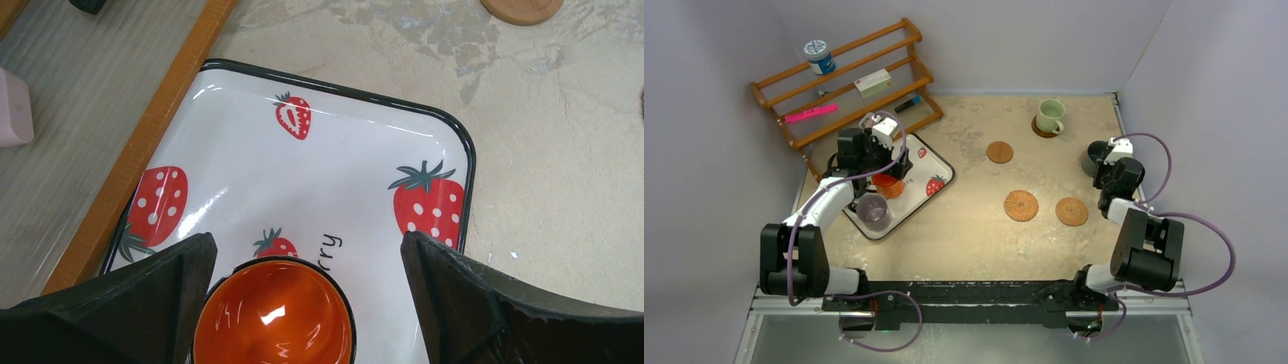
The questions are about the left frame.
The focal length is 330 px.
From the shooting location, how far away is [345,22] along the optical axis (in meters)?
0.312

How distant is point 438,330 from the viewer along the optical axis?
0.111 meters

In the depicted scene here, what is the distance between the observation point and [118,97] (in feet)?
0.929

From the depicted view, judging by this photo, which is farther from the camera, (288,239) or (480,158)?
(480,158)

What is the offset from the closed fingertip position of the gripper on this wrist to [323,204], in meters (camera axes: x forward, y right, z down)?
(0.124, 0.005, -0.009)

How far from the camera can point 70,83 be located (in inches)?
11.15

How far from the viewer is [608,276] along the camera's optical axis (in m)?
0.273

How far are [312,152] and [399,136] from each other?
78mm

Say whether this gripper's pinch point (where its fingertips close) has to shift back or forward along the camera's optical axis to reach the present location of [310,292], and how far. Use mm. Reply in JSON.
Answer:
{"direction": "forward", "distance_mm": 102}

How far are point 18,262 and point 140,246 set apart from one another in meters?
0.095

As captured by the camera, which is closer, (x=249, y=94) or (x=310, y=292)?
(x=310, y=292)

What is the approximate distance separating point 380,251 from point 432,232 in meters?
0.046

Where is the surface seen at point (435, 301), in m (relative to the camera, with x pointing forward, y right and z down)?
(0.113, 0.038, 0.041)

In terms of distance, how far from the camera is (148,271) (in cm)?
9.5

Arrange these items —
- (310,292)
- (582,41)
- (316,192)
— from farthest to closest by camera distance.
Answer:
(582,41), (316,192), (310,292)

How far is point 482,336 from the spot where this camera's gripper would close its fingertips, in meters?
0.084

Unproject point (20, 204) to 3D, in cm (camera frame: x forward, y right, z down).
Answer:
(26.1, -24.8, 1.6)

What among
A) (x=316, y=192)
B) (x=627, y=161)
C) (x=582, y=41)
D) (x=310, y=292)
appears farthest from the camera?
(x=582, y=41)

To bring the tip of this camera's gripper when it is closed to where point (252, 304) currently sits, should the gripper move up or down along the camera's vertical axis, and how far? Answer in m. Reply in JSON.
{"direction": "down", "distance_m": 0.065}

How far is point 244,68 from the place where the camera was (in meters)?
0.280

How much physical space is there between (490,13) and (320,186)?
245mm

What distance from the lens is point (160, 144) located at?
0.269m

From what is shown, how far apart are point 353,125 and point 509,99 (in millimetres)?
152

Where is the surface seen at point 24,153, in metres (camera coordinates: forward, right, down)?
(0.269, -0.252, -0.026)

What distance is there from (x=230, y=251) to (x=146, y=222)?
7.1cm

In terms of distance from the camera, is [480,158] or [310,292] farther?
[480,158]

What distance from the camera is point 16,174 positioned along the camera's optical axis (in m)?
0.266
